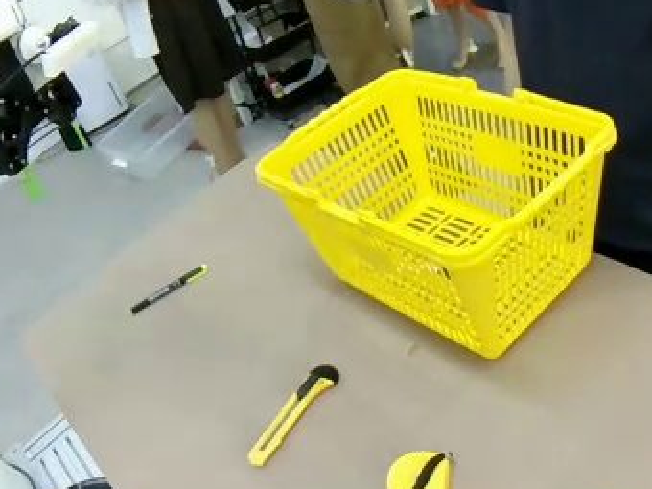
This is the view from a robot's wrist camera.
how wide is the basket, more than 61 centimeters?
no
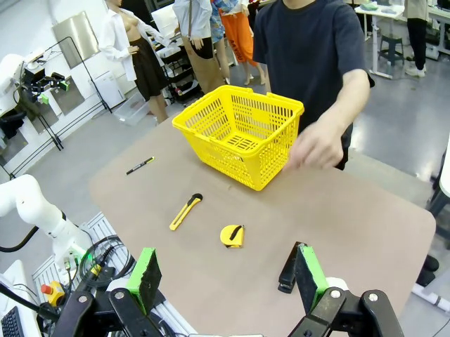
how wide is the tape measure, more than 4 centimeters?
yes
